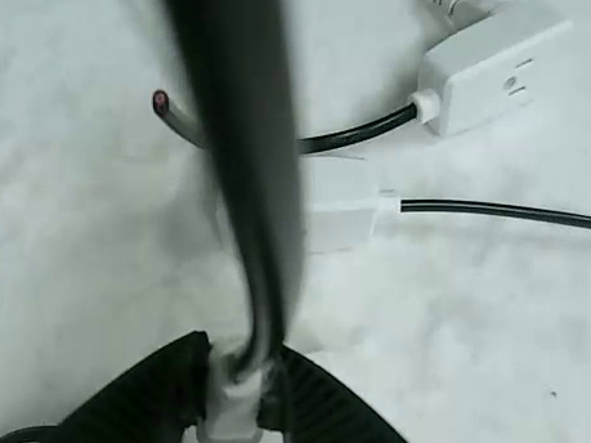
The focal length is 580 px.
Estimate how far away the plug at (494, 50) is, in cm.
19.6
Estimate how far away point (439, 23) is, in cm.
23.5
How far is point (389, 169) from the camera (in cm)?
20.6
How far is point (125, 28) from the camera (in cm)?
25.1
